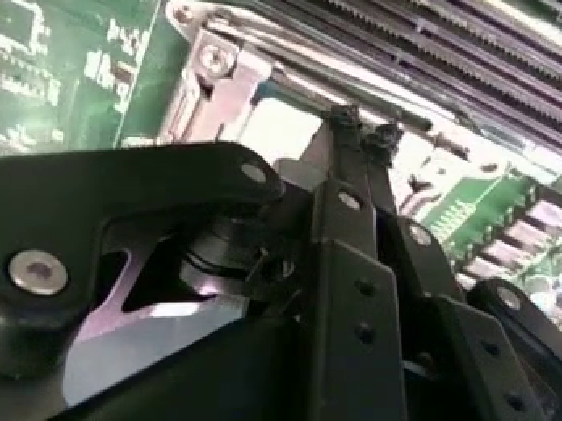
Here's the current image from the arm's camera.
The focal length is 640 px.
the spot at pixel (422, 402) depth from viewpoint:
9 centimeters.
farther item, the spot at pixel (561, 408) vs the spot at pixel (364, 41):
The spot at pixel (364, 41).
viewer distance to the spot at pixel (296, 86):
17 centimeters.
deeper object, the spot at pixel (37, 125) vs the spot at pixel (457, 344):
The spot at pixel (37, 125).
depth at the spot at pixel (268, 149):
19 centimeters.
